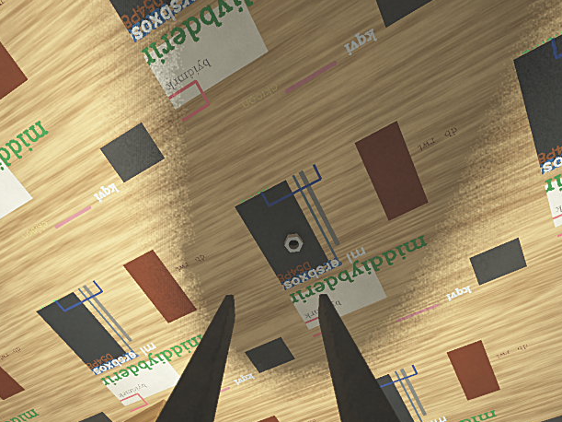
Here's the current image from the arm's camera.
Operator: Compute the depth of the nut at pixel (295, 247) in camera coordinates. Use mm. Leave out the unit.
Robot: 219
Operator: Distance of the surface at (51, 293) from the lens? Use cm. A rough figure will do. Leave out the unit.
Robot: 24
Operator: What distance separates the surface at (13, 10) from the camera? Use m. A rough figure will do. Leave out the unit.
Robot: 0.17
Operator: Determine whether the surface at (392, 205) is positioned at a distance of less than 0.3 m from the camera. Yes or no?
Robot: yes
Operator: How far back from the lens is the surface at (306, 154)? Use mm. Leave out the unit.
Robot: 201
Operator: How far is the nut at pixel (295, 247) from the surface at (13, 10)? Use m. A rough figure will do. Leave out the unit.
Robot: 0.25
